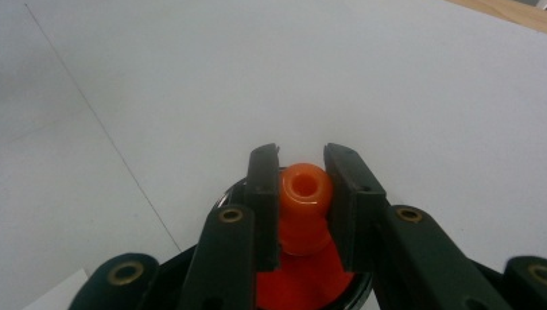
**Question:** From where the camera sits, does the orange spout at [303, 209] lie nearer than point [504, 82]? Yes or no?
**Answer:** yes

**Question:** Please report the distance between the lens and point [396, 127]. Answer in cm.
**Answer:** 16.6 centimetres

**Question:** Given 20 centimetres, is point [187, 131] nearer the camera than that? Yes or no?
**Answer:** yes

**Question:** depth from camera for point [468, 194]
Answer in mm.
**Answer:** 136 millimetres

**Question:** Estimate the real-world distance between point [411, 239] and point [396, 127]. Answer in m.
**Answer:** 0.117 metres

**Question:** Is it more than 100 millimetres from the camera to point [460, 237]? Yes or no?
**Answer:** yes

